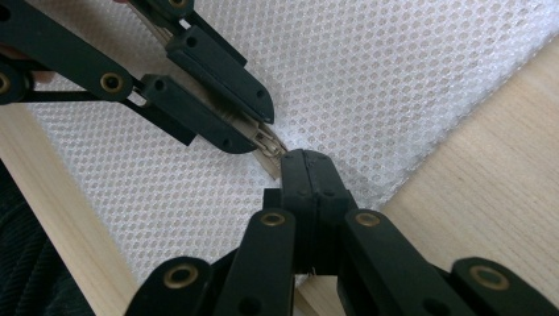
Is the point at 313,50 nearer than 20 cm to the camera or not? Answer yes or no.
Answer:
yes
What's the distance between the point at 368,146 and the point at 253,98? A rough figure will do. Use a full sentence.
Answer:
The segment joining the point at 368,146 and the point at 253,98 has a length of 5 cm.
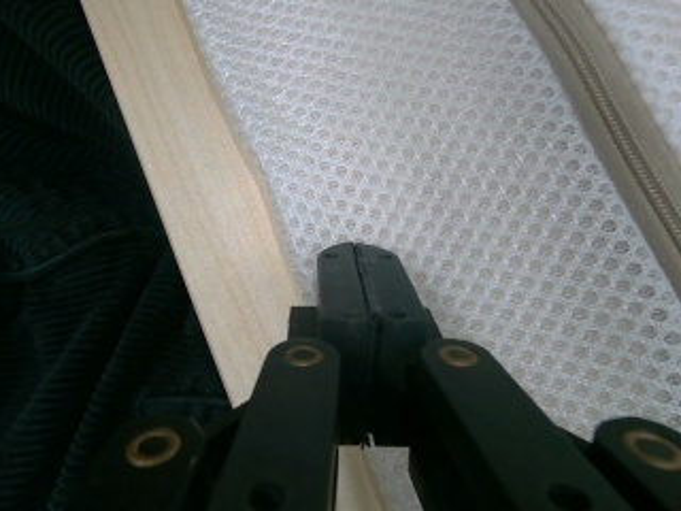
Is the point at 126,256 nearer than 8 cm to the camera or not? Answer yes or no.
Answer:
no
What's the distance between the point at 539,320 and the point at 186,248? A rough figure will do. Use a full sentence.
Answer:
The segment joining the point at 539,320 and the point at 186,248 has a length of 9 cm.
